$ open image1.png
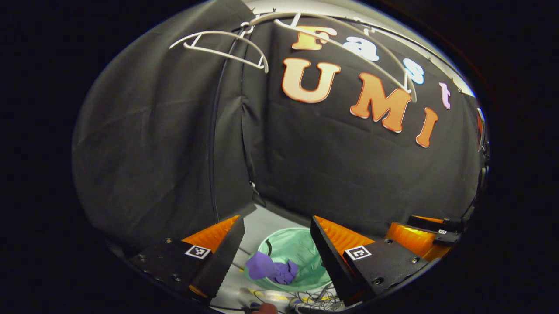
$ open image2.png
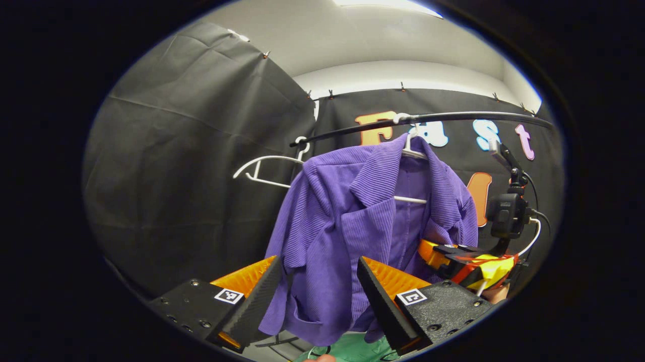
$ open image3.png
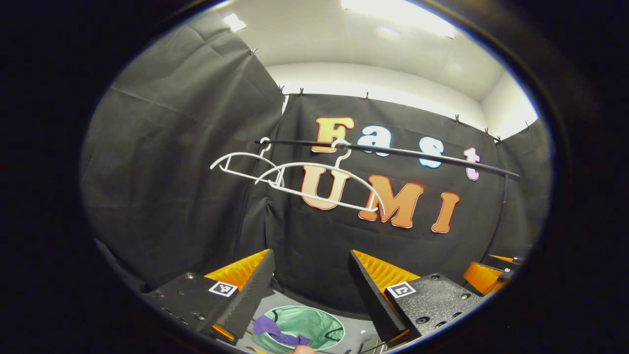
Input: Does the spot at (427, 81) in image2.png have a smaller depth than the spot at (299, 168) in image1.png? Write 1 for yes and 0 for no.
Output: 0
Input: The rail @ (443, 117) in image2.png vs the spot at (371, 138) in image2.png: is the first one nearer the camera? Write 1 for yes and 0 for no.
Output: 1
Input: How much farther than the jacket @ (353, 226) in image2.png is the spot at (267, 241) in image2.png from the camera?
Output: ~17.7 inches
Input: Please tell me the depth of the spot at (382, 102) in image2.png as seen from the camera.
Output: ~35.3 inches
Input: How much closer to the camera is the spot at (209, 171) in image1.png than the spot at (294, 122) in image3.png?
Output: 31.9 inches
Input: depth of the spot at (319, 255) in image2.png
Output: ~9.6 inches
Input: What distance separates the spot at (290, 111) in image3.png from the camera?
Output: ~48.9 inches
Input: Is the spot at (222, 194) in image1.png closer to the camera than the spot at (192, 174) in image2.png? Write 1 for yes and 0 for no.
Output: 0
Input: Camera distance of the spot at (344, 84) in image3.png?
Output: ~66.1 inches
